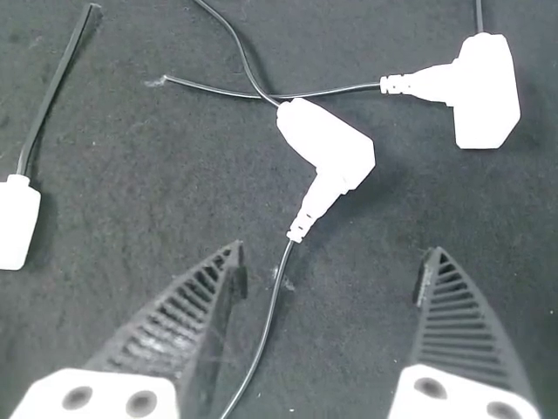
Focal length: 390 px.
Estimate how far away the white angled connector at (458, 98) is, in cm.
19.3
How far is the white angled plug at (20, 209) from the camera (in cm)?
25.2
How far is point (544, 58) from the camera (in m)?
0.21
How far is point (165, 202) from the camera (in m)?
0.23
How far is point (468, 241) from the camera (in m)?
0.19
